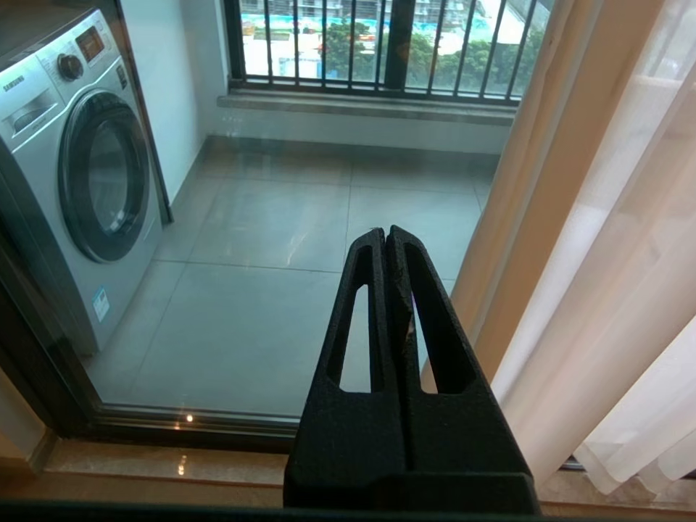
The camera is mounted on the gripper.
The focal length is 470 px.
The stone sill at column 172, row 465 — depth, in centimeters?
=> It's roughly 104.5 centimeters from the lens.
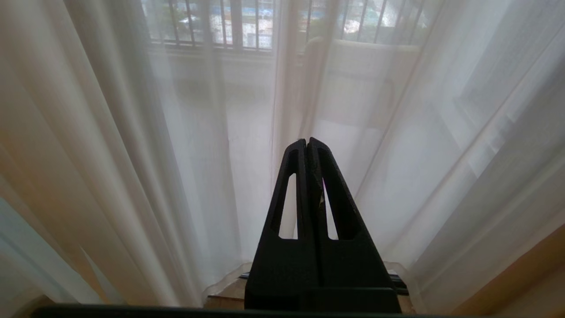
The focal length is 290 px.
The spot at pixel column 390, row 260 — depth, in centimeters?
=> It's roughly 121.9 centimeters from the lens.
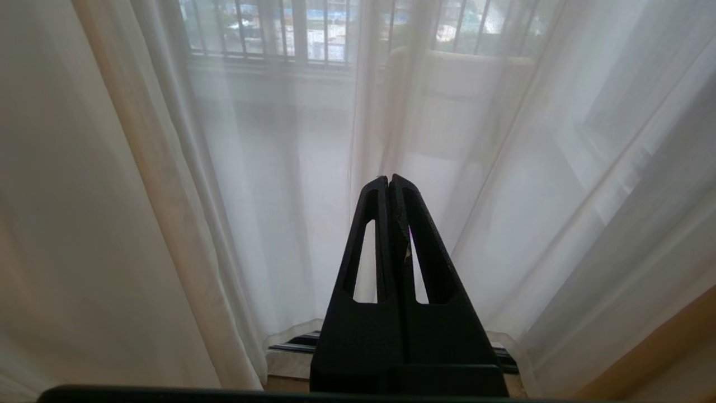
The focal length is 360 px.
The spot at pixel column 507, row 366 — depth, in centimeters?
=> It's roughly 122.4 centimeters from the lens.
